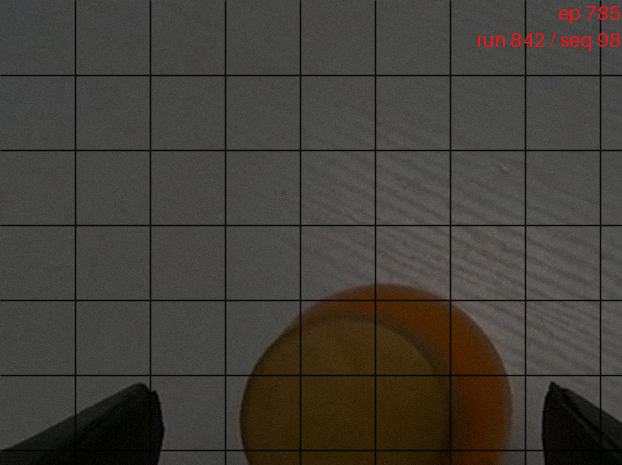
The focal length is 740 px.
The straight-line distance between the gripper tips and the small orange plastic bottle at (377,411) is two centimetres.
